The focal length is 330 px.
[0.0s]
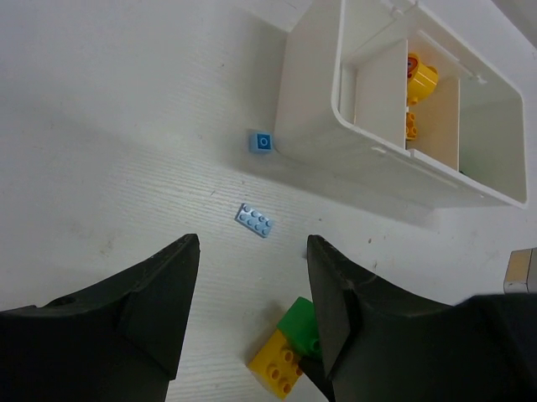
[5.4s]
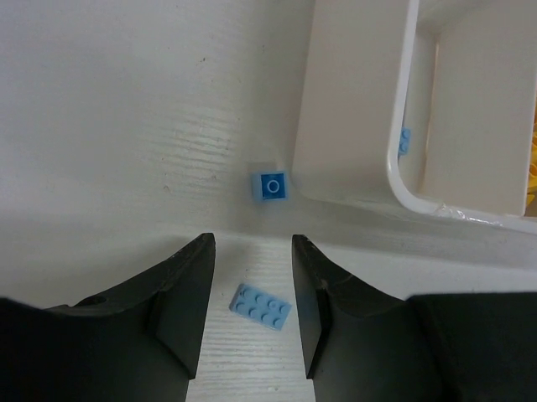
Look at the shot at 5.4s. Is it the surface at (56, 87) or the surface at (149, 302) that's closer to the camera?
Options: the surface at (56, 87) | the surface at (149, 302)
the surface at (149, 302)
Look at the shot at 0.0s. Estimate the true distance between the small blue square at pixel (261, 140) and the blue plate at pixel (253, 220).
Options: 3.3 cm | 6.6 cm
6.6 cm
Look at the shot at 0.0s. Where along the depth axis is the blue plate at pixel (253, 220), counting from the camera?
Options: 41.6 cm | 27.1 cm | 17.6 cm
27.1 cm
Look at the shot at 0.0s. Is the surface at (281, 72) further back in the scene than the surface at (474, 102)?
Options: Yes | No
No
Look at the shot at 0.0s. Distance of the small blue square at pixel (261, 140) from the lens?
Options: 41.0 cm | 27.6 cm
27.6 cm
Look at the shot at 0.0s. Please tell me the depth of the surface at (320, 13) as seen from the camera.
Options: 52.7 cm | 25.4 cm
25.4 cm
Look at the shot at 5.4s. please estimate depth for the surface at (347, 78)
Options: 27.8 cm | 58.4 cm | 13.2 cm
13.2 cm
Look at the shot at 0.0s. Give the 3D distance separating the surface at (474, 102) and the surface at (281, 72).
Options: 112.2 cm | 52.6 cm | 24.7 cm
24.7 cm
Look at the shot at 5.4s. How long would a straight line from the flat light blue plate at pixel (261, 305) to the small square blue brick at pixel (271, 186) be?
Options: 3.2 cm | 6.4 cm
6.4 cm
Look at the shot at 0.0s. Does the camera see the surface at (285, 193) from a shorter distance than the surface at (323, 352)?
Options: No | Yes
No
